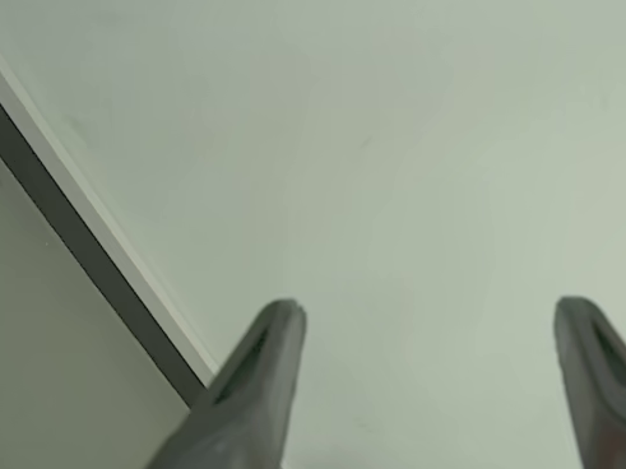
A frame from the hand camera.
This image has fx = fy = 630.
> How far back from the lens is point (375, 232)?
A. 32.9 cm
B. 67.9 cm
B
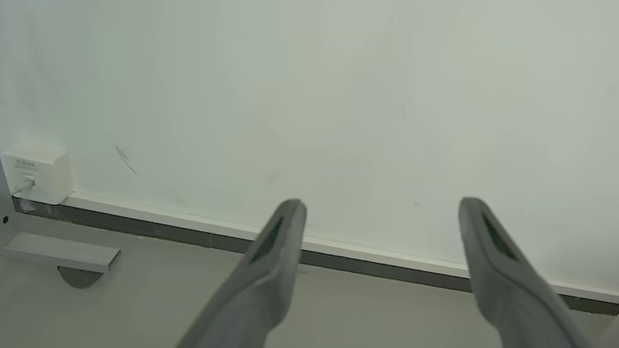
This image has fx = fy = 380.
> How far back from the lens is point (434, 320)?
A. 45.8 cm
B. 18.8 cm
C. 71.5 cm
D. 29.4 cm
C
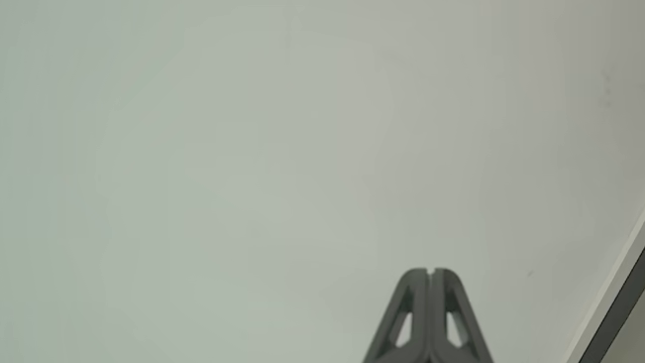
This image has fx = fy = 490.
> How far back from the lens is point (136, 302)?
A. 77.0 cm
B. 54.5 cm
A
